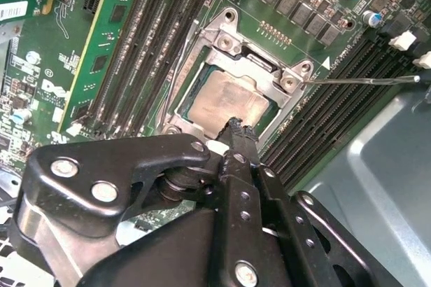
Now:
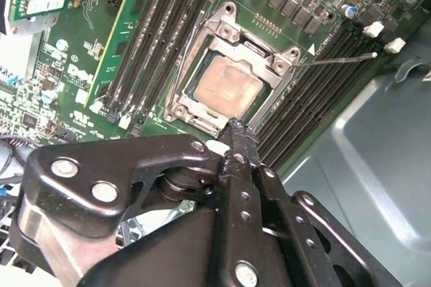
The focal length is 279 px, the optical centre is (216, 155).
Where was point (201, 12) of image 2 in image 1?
[195, 21]
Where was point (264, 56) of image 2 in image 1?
[270, 71]
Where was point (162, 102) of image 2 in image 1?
[152, 122]
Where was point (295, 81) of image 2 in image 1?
[306, 99]
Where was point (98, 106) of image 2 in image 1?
[76, 128]
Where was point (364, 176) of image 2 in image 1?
[390, 216]
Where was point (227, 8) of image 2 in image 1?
[227, 14]
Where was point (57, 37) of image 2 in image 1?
[26, 48]
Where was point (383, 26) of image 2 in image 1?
[414, 38]
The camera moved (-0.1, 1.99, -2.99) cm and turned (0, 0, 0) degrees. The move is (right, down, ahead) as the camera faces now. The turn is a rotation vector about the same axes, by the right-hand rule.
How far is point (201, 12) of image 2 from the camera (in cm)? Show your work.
Match in image 1: (195, 21)
Lens distortion: small
Without the rotation = (195, 21) rotated by (0, 0, 0) degrees = (195, 21)
Shift in y = 21 − 12 = 9 px, too small to triangulate
Depth by eye ≈ 18.7 cm
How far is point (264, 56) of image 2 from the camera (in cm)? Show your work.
Match in image 1: (270, 71)
Lens distortion: small
Without the rotation = (270, 71) rotated by (0, 0, 0) degrees = (270, 71)
Shift in y = 71 − 56 = 15 px
Pixels from centre = 71 − 155 = -84 px
Depth = (focal length × move down − pixels from centre × move ahead) / shift = (279 × 1.99 − (-84) × (-2.99)) / 15 = (555.21 − 251.16) / 15 = 304.05 / 15 = 20.3 cm
